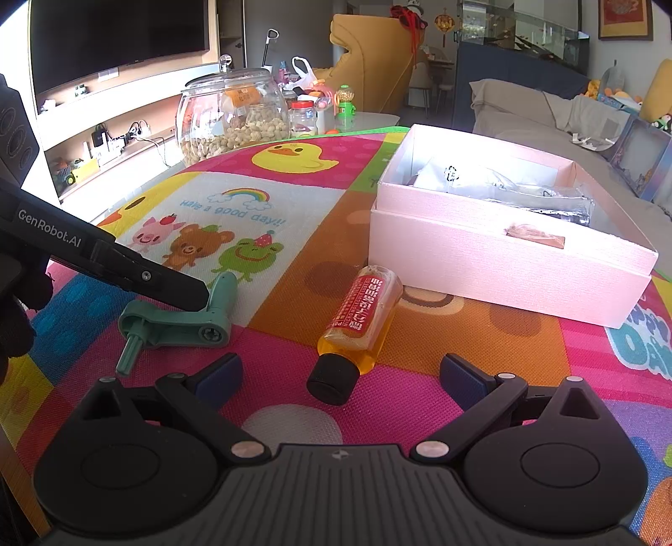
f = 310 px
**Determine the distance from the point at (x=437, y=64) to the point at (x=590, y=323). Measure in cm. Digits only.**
426.0

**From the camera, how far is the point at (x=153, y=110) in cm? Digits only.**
188.5

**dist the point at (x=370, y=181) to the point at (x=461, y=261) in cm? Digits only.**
19.8

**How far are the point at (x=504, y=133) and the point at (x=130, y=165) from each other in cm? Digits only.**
218.2

